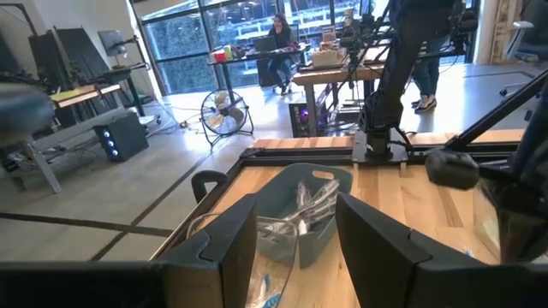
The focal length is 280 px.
forward gap from fingertips along the approach axis to the teal tray located at (299, 213) (centimeters): 34.3
